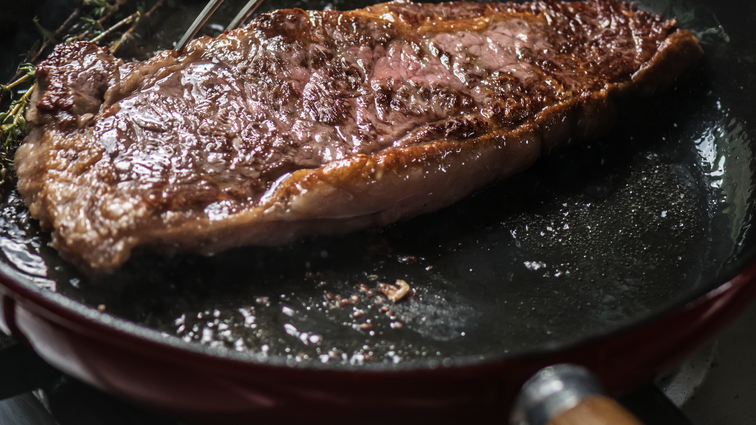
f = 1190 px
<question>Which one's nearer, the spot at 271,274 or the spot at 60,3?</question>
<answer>The spot at 271,274.</answer>
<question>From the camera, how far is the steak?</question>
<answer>14.8 inches.</answer>
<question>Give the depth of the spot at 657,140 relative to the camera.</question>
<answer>16.5 inches.</answer>
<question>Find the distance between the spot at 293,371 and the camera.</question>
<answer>11.0 inches.</answer>
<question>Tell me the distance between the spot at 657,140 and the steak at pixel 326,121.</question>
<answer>4.7 inches.</answer>
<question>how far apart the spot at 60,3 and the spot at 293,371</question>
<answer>8.0 inches.</answer>
